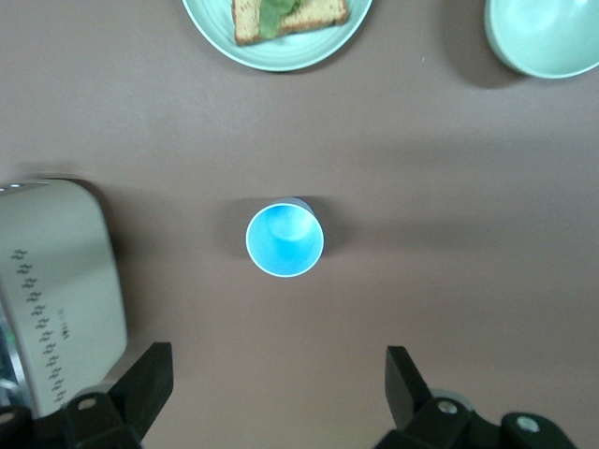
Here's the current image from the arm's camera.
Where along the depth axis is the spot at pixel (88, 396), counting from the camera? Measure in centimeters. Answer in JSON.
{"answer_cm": 10.7}

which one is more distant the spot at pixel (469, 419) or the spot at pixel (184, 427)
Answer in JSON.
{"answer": "spot at pixel (184, 427)"}

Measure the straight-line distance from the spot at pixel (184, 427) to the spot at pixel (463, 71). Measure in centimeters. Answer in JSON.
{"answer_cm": 59.8}

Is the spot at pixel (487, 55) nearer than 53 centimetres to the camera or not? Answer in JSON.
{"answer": true}

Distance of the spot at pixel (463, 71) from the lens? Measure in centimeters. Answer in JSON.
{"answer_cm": 38.5}

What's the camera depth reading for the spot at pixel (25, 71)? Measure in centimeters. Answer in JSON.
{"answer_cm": 39.9}

